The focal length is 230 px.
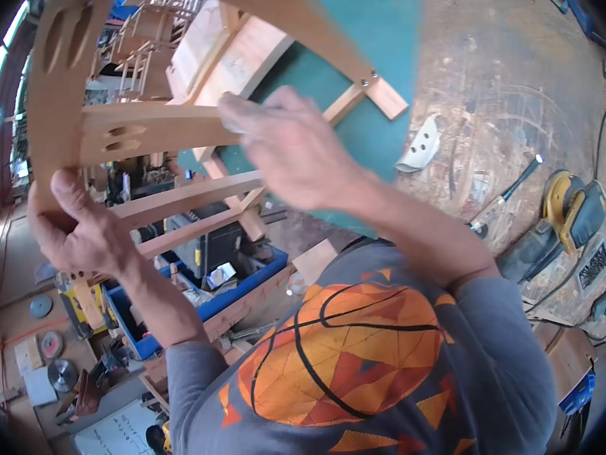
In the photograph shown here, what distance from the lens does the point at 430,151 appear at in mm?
349

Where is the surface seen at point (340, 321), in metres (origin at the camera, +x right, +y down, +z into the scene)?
(0.045, 0.112, 0.261)

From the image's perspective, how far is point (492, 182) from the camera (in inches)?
12.61

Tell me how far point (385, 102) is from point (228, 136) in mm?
269

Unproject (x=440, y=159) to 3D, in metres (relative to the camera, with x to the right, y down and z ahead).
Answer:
(0.255, -0.124, 0.364)

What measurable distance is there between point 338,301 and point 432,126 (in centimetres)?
34.0

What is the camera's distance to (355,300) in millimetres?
299

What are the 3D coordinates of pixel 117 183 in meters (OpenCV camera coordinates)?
(-1.642, -0.381, 1.555)

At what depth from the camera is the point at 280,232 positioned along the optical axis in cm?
168.0

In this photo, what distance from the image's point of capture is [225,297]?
1147mm

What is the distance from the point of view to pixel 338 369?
0.17 m

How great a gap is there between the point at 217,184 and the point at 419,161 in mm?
334

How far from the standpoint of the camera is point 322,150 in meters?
0.18

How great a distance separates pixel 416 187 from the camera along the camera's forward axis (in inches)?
15.84

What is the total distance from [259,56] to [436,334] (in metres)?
0.49

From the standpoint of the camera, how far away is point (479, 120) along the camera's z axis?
0.993 ft
